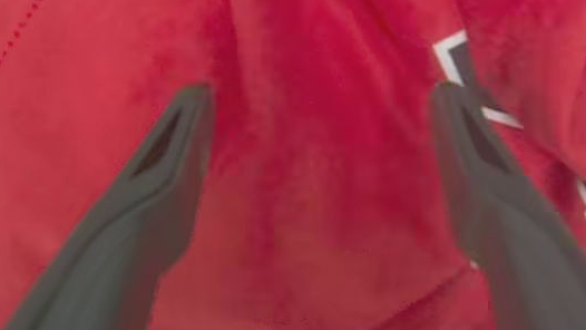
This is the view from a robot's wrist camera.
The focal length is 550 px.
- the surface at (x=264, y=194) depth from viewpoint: 129mm
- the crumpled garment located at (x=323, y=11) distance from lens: 122mm
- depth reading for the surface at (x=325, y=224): 132mm
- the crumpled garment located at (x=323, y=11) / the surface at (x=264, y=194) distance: 44mm
